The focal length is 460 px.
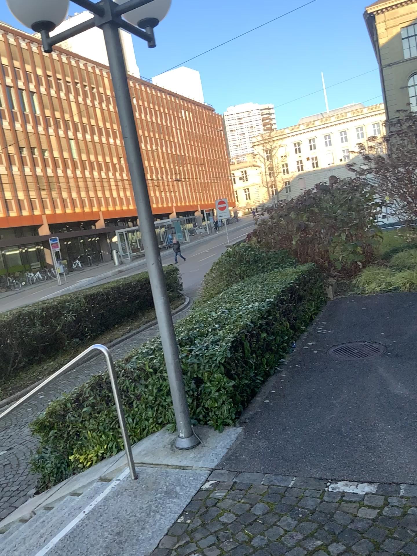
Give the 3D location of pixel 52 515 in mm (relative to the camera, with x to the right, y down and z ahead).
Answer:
(-1074, 1679, 3195)

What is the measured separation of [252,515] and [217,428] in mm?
1216

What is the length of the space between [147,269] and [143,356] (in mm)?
1315

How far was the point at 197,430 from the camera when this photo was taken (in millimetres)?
3660

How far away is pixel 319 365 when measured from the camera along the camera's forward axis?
4.96 meters

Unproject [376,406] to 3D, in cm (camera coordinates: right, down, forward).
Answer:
(135, 107, 369)

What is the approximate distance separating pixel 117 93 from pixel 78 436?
3.19 m

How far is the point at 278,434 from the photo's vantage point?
3.47 metres

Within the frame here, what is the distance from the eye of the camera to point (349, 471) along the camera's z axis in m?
2.81

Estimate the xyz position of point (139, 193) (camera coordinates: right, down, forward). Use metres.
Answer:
(-0.51, -0.58, 3.43)

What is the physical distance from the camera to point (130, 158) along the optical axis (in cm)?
336

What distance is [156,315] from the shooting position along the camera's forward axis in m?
3.52

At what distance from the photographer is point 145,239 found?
3.45 metres

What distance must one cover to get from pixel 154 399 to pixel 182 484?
125cm

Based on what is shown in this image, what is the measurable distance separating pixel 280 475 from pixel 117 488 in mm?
1103

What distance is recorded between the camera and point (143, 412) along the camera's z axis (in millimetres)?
4094

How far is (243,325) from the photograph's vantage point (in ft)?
15.7

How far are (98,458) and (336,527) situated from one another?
246cm
